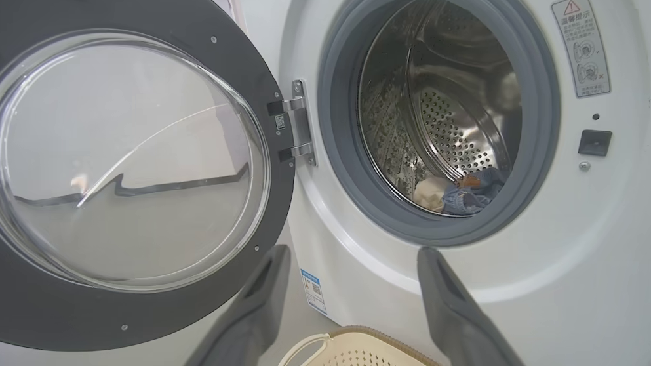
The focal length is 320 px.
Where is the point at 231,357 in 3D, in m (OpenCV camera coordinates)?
(-0.020, 0.036, 0.062)

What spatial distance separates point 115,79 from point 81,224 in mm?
179

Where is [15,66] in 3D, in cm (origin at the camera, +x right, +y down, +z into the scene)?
(-32.6, -12.2, 35.8)

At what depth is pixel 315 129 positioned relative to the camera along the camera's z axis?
0.549 metres

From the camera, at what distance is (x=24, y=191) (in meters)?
0.364

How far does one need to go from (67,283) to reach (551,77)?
57.4cm

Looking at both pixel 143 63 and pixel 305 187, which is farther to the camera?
pixel 305 187

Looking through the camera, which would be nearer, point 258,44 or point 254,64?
point 254,64

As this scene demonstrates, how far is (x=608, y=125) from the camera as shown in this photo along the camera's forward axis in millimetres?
262

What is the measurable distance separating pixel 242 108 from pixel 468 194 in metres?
0.358

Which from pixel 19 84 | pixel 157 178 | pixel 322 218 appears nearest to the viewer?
pixel 19 84

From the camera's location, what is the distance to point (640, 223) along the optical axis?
9.63 inches

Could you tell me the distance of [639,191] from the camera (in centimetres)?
24.1

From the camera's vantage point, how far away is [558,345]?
1.061ft

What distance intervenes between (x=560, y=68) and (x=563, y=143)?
0.065m

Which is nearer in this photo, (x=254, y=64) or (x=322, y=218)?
(x=254, y=64)

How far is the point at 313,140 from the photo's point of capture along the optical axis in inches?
22.04

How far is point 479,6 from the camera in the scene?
0.312m

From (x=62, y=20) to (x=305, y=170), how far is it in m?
0.366

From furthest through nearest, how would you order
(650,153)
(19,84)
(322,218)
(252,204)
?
(322,218), (252,204), (19,84), (650,153)

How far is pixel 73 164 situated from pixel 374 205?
0.394 metres

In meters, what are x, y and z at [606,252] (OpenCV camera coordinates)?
(0.255, 0.061, 0.269)

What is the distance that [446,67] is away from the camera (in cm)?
72.5
